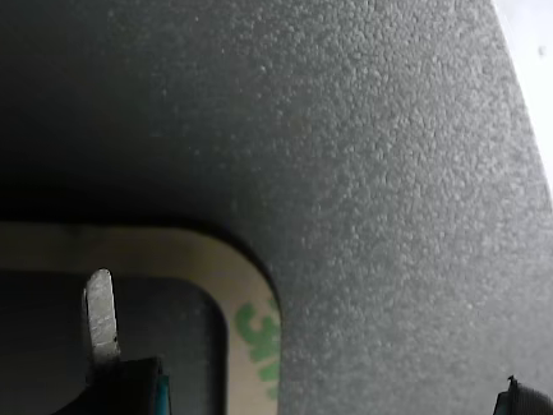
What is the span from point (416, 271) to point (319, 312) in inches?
0.85

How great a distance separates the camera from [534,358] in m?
0.186

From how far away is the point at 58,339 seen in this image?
179mm

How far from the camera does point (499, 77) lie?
0.167 meters

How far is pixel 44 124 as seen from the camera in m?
0.167

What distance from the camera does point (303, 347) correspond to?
0.600 ft

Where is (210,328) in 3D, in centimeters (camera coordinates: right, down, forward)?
(-1.3, 2.5, 17.9)

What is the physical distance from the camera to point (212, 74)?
16.5 centimetres

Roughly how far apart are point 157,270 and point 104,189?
0.019m

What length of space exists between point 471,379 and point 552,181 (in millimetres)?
47

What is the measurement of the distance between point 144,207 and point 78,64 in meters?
0.031

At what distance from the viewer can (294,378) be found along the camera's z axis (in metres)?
0.185

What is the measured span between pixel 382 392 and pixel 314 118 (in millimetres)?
62

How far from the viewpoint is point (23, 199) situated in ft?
0.562

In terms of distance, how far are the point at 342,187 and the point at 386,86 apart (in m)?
0.022

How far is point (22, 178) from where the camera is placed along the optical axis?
170 millimetres

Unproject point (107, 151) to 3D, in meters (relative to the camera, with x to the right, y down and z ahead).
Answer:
(-0.033, -0.011, 0.169)

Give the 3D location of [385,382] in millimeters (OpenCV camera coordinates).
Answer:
(24, 38, 186)
